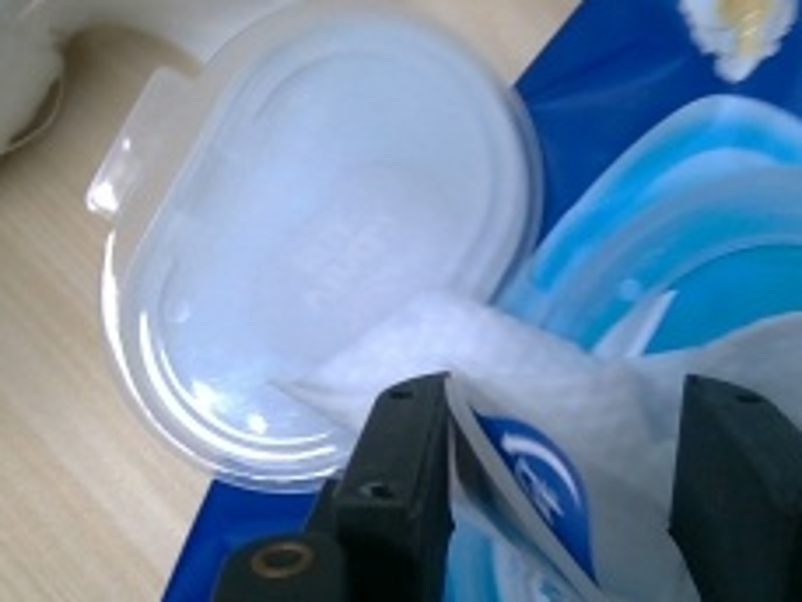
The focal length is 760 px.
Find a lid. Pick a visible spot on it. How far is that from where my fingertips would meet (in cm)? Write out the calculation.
Where the fingertips would meet: pixel (549, 422), depth ≈ 11.2 cm
Lid: pixel (316, 183), depth ≈ 13.5 cm
Ahead = object depth − fingertip depth = 13.5 − 11.2 = 2.3 cm
Right of the fingertips ≈ -3.9 cm
Down from the fingertips ≈ -4.1 cm
Distance = √(ahead² + right² + down²) = √(2.3² + (-3.9)² + (-4.1)²) = 6.1 cm
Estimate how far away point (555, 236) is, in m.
0.14
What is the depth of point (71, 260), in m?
0.19
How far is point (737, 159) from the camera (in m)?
0.13
